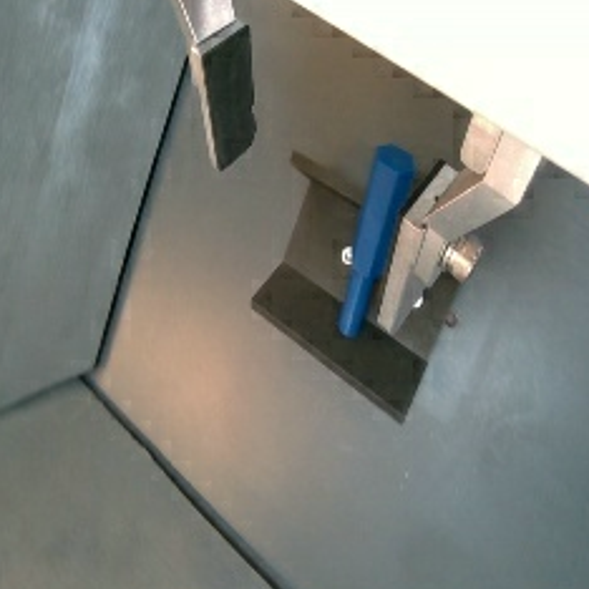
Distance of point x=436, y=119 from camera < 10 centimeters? no
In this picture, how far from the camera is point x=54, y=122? approximately 32.1 centimeters
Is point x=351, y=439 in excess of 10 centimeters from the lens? yes
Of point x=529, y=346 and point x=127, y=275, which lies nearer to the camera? point x=529, y=346
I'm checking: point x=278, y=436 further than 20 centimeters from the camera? yes
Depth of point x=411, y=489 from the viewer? approximately 27.3 centimeters
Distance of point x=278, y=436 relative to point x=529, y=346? approximately 18.3 centimeters
